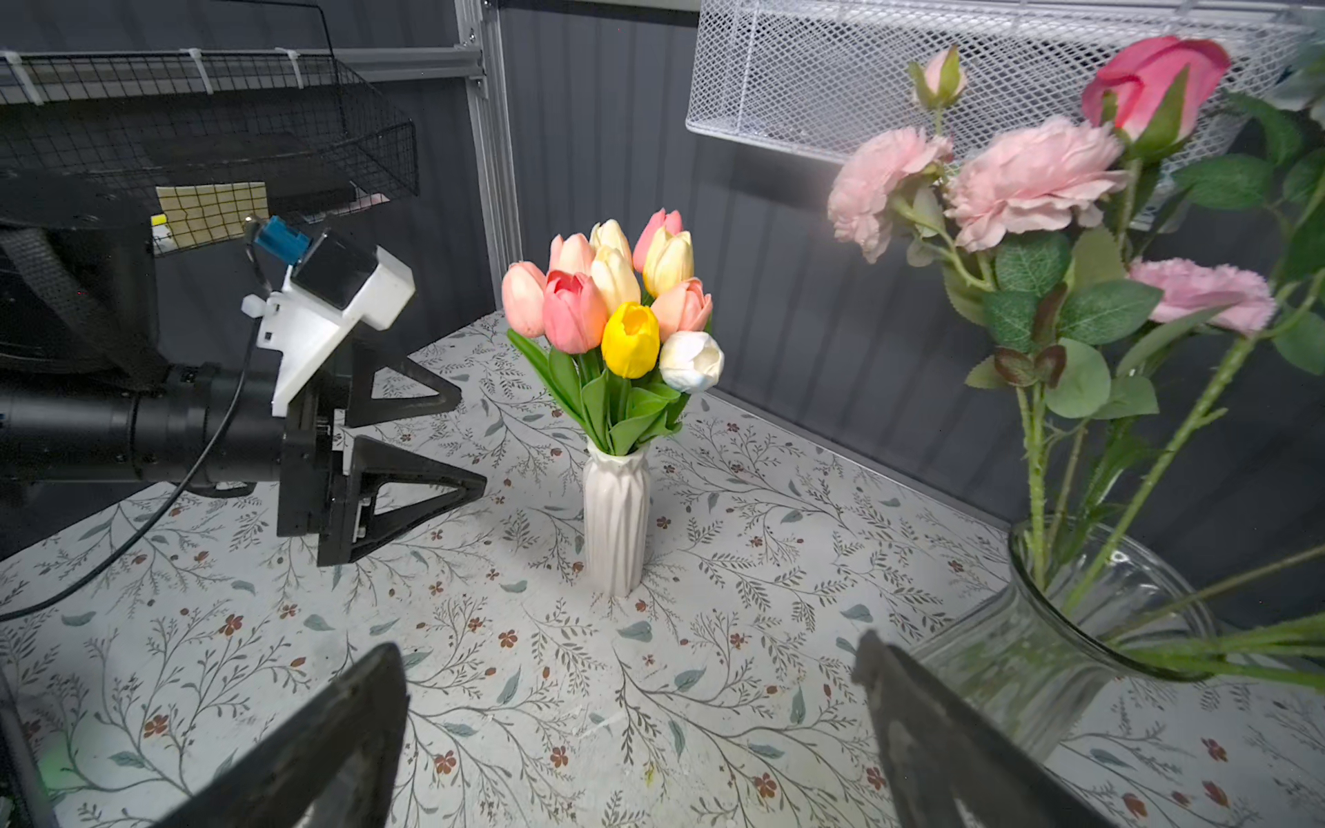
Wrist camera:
Is the pink tulip located at (573, 300) small enough across to fit a 0.02 meters opening?
=> No
What is the distance between the camera and the pink tulip located at (573, 300)? Give it in meters.
=> 0.247
Work out how far the white vase located at (614, 475) is from the camera's viewpoint. Give it in meters.
=> 0.375
Q: distance between the white vase located at (614, 475) and the pink tulip located at (573, 300)? Give it in meters.
=> 0.166
